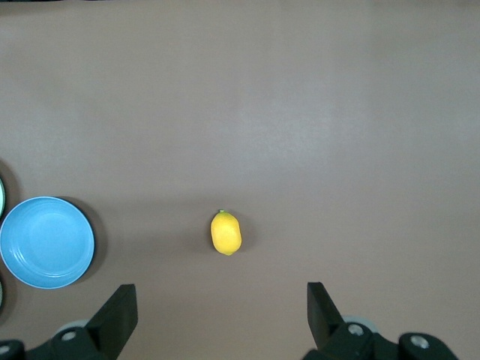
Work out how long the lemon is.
3.6 inches
